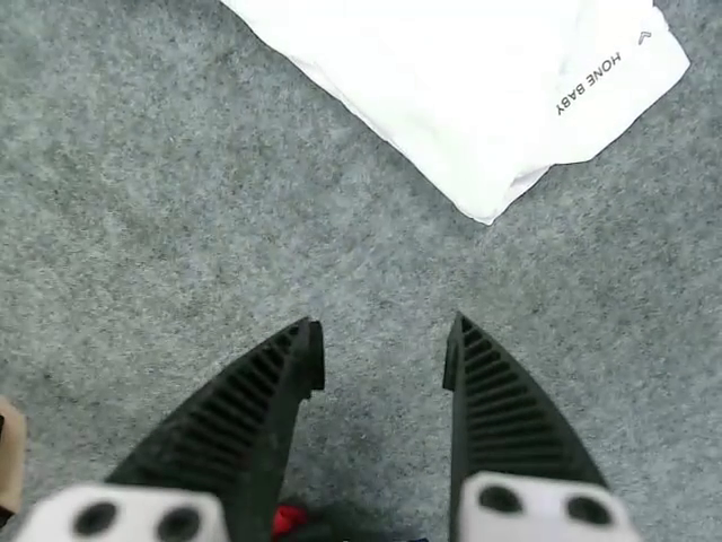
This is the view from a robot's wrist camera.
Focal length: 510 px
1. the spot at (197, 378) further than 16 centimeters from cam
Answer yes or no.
yes
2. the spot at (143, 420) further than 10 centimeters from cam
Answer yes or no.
yes
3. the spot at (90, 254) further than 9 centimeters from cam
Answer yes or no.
yes
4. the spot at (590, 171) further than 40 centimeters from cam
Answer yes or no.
no
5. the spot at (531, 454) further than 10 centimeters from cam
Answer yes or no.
no
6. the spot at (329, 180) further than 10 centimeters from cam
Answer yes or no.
yes
